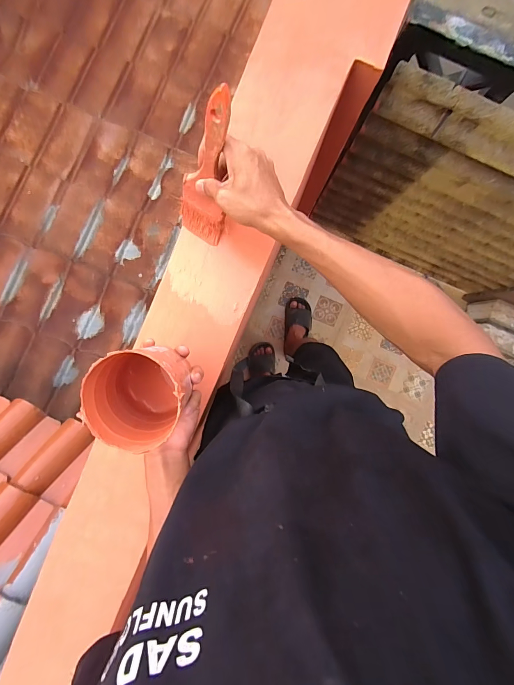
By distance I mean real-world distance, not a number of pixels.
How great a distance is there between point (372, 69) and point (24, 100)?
2.059m

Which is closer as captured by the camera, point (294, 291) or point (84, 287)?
point (294, 291)

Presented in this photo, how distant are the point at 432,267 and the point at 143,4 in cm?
211.1

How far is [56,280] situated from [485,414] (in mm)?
1814

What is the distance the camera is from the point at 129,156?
171.7 centimetres

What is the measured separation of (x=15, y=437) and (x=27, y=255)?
92.1cm

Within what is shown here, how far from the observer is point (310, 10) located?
47.9 cm

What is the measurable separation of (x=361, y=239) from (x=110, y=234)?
4.032 ft

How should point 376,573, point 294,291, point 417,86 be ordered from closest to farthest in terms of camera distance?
point 376,573, point 417,86, point 294,291

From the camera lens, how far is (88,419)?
0.941 ft

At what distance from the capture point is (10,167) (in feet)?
5.400

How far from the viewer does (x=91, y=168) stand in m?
1.694

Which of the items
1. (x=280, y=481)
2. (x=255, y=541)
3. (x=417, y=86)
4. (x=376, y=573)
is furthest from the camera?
(x=417, y=86)

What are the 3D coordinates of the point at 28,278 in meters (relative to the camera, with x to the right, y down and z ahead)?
(-1.112, -0.313, 1.592)

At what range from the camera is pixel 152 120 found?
1.774 metres

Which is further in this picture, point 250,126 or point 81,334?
point 81,334

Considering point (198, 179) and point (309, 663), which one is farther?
point (198, 179)

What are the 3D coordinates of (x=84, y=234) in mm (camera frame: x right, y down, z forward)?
(-873, -545, 1654)

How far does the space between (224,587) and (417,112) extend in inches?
32.06

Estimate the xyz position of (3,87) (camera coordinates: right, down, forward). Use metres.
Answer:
(-1.330, -1.335, 1.714)

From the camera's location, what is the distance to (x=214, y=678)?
0.612 feet

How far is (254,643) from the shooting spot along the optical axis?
0.627ft

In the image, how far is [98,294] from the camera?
162.7 centimetres
